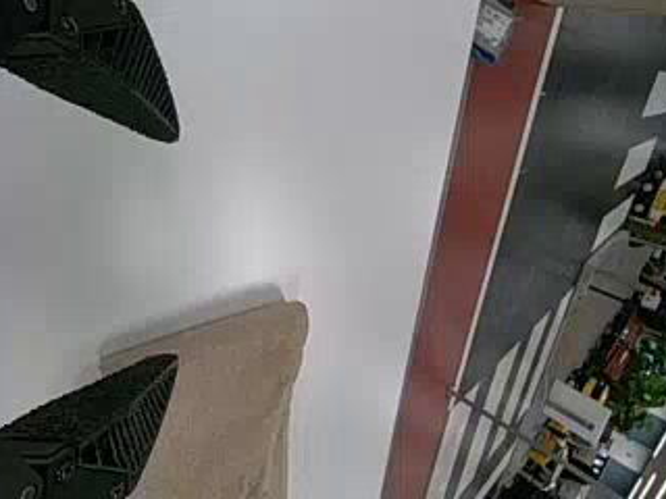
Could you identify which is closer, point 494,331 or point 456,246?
point 456,246

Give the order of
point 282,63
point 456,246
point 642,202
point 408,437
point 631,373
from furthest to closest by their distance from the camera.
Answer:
point 631,373 → point 642,202 → point 408,437 → point 456,246 → point 282,63

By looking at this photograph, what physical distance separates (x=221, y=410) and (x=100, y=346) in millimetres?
137

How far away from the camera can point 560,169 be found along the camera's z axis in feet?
12.075

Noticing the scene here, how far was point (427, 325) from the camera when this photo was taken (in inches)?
112.71

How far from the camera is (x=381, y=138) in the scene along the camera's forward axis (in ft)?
1.482

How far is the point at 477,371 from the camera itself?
4.003m

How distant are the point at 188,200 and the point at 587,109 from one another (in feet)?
13.627

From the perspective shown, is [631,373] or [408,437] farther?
[631,373]

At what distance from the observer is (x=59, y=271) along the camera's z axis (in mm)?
276

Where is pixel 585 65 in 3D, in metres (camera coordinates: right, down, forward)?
(1.883, -1.374, 3.239)

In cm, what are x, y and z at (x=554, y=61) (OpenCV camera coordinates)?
(141.5, -120.4, 278.9)

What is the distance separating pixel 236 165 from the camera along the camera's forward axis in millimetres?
339

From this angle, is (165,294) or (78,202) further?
(165,294)

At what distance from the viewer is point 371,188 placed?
1.537 ft

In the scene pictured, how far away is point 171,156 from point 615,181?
6381mm

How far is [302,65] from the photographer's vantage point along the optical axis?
348 millimetres

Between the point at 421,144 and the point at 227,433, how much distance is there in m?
0.363

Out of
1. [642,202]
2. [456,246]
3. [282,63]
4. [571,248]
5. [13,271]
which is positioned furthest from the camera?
[642,202]

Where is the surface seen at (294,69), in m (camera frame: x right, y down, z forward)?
(-0.029, -0.138, 0.345)

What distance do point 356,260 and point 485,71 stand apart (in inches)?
81.25

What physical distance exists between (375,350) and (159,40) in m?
0.460

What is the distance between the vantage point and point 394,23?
0.404 meters
